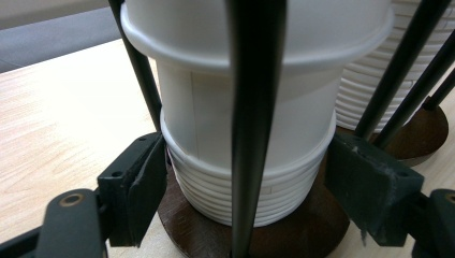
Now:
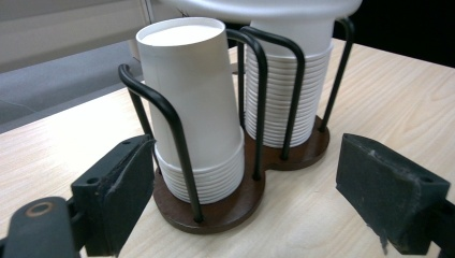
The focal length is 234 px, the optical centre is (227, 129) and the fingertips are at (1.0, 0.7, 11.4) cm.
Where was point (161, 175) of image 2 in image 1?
[173, 172]
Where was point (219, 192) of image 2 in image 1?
[279, 211]
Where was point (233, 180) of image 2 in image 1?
[304, 191]
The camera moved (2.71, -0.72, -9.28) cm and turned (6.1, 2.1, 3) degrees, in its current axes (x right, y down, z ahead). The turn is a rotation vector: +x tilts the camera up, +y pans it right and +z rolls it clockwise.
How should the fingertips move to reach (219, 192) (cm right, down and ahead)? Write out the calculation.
Match in image 1: (279, 211)
Lens distortion: small
Without the rotation = (279, 211) rotated by (-6.1, -2.1, -3) degrees = (277, 237)
Disparity in x = 277 − 219 = 58 px
Pixels from centre = 277 − 227 = 50 px
Depth = (focal length × move right − pixels from centre × move ahead) / disparity = (234 × 2.71 − 50 × (-9.28)) / 58 = (634.14 − (-464)) / 58 = 1098.14 / 58 = 18.9 cm
Right of the camera = (x − centre x) × depth / focal length = (219 − 227) × 18.9 / 234 = -0.6 cm
Down from the camera = (y − centre y) × depth / focal length = (192 − 129) × 18.9 / 234 = 5.1 cm
From the fingertips = (right, down, depth) − fingertips = (-0.6, 5.1, 18.9) − (1.0, 0.7, 11.4) = (-1.6, 4.4, 7.5) cm
Would the fingertips close on that exact spot? no
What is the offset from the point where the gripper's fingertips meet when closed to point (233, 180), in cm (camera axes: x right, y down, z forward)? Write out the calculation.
Match in image 1: (304, 191)
Lens distortion: small
Without the rotation = (304, 191) rotated by (-6.1, -2.1, -3) degrees = (301, 214)
Disparity in x = 301 − 233 = 68 px
Pixels from centre = 301 − 227 = 74 px
Depth = (focal length × move right − pixels from centre × move ahead) / disparity = (234 × 2.71 − 74 × (-9.28)) / 68 = (634.14 − (-686.72)) / 68 = 1320.86 / 68 = 19.4 cm
Right of the camera = (x − centre x) × depth / focal length = (233 − 227) × 19.4 / 234 = 0.5 cm
Down from the camera = (y − centre y) × depth / focal length = (180 − 129) × 19.4 / 234 = 4.2 cm
From the fingertips = (right, down, depth) − fingertips = (0.5, 4.2, 19.4) − (1.0, 0.7, 11.4) = (-0.5, 3.5, 8.0) cm
Would the fingertips close on that exact spot? no
